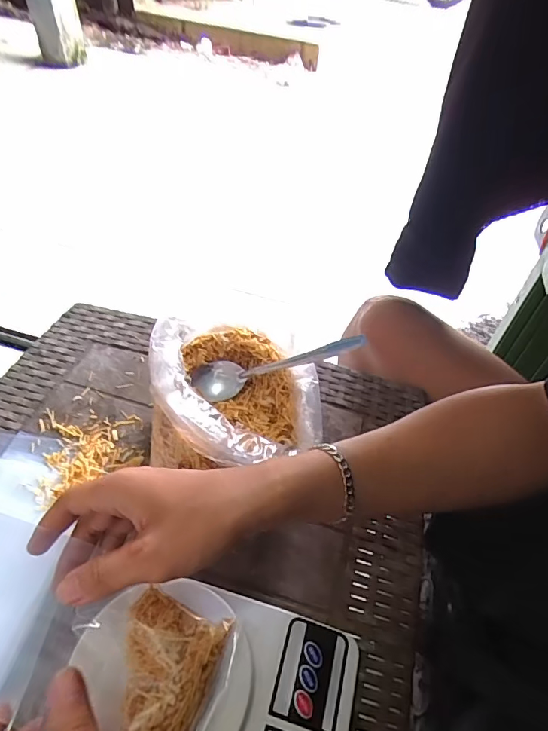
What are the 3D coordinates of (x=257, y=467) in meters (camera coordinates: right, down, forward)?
(-0.010, 0.062, 0.272)

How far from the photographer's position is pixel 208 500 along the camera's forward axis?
252 millimetres

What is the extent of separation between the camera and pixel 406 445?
0.975 feet

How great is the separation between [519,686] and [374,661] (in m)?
0.138

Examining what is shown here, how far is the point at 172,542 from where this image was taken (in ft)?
0.789

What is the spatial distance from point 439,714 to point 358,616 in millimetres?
147

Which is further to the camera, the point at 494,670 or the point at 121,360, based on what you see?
the point at 121,360

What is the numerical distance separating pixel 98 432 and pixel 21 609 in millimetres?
156

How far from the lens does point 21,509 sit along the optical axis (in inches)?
14.83

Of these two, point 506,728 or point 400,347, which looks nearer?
point 506,728

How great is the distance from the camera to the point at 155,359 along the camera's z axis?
342 mm

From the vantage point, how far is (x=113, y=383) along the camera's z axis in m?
0.471

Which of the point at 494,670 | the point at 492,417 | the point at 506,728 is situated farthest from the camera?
the point at 494,670

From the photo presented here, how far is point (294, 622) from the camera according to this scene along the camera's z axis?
1.052 feet

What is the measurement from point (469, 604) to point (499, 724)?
0.106 m

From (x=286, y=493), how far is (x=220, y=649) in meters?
0.113

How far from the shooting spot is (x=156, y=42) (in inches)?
86.11

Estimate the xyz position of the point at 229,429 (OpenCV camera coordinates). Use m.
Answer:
(-0.033, 0.048, 0.332)

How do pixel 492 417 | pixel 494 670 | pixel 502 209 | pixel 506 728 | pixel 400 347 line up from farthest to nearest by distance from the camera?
pixel 400 347 > pixel 502 209 > pixel 494 670 > pixel 506 728 > pixel 492 417

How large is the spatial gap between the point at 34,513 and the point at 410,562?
32.0cm

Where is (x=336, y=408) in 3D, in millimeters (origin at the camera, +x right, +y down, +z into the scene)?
(66, 45, 466)

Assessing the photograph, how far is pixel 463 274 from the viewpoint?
0.529 meters

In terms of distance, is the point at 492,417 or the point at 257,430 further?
the point at 257,430
